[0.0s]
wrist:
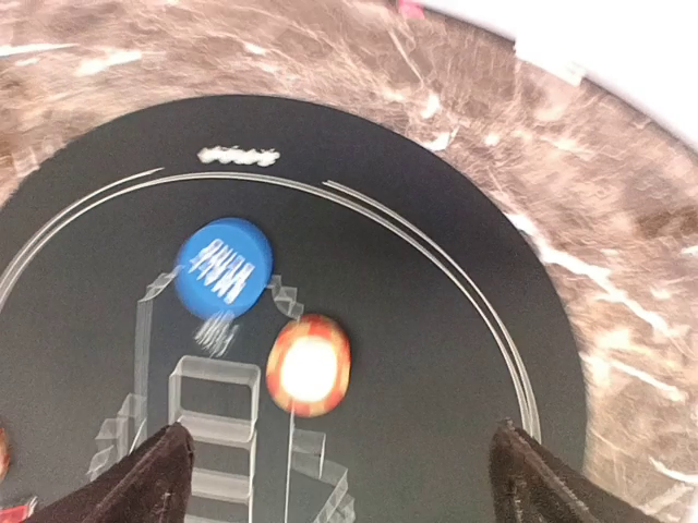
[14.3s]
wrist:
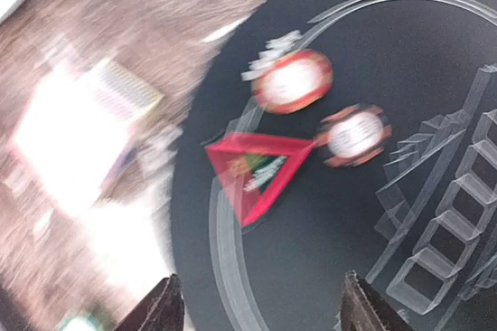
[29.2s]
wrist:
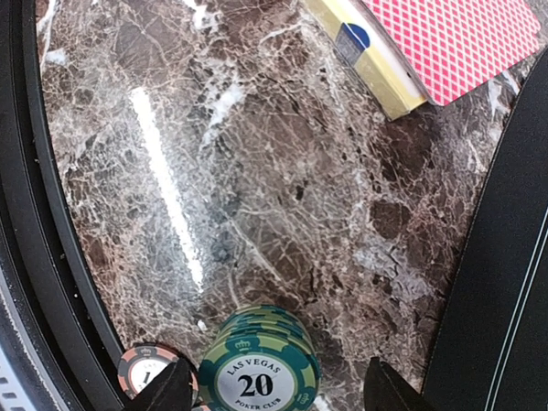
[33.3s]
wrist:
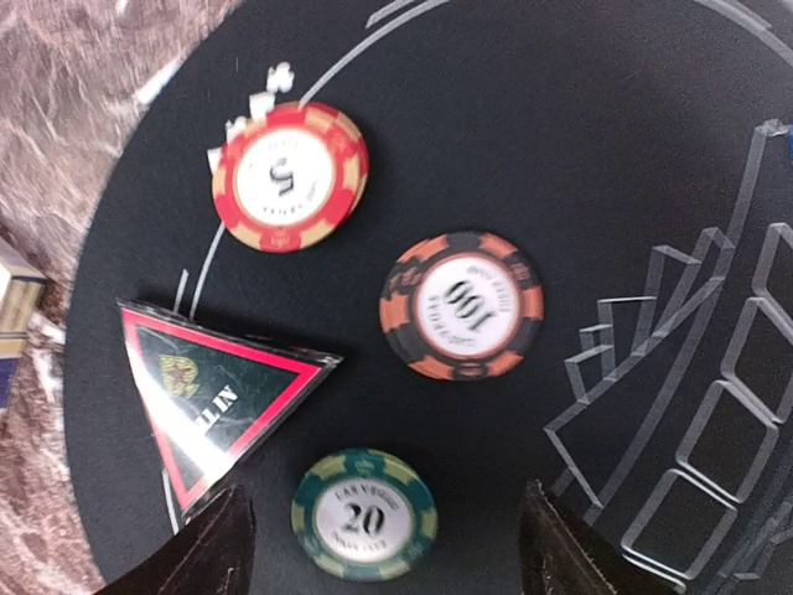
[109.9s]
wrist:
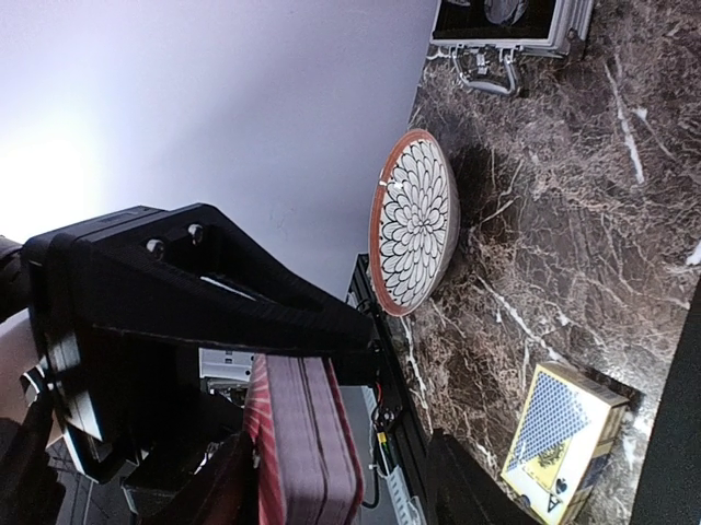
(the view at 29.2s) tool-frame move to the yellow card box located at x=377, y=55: 34 mm right; 98 mm up; 48 mm forward
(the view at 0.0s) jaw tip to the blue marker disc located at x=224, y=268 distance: 125 mm
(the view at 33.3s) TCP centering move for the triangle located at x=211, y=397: 48 mm left; 17 mm up
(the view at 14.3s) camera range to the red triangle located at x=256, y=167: 210 mm
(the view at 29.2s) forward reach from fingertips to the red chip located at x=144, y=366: 19 mm
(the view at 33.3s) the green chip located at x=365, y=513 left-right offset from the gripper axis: 6 mm left
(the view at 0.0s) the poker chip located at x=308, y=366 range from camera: 181 mm
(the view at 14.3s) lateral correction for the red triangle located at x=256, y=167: 4 mm left
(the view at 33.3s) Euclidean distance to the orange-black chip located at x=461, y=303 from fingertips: 57 mm
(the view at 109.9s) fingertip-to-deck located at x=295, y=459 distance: 39 mm
